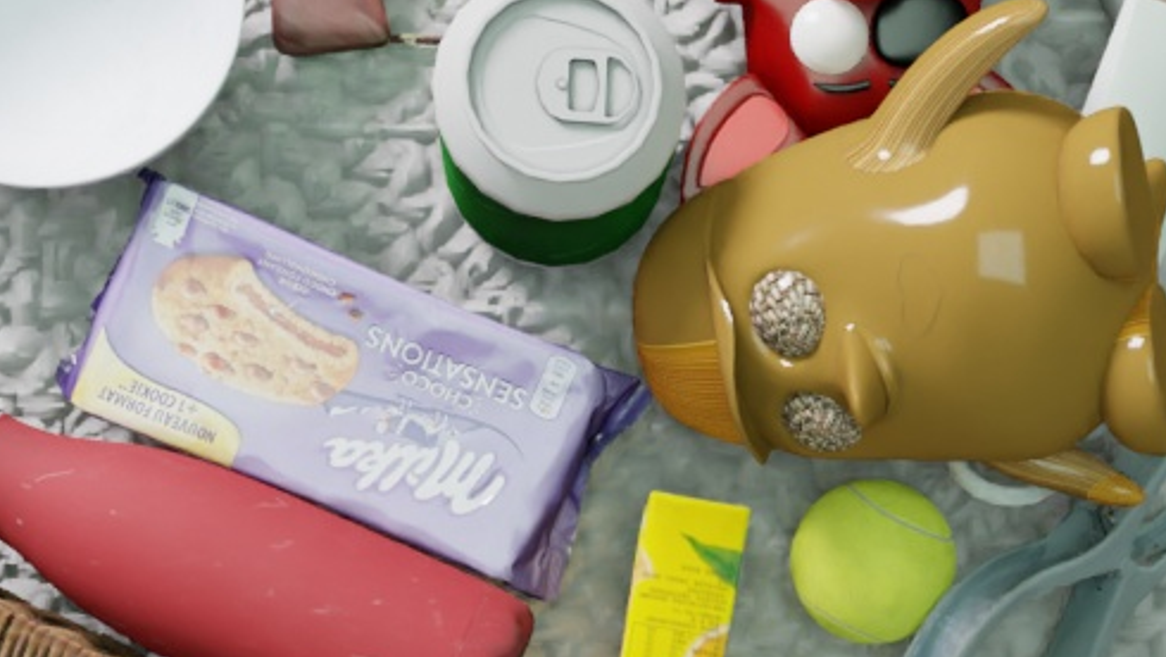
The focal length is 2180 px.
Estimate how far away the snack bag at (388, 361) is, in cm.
83.8
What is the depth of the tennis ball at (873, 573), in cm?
86.3
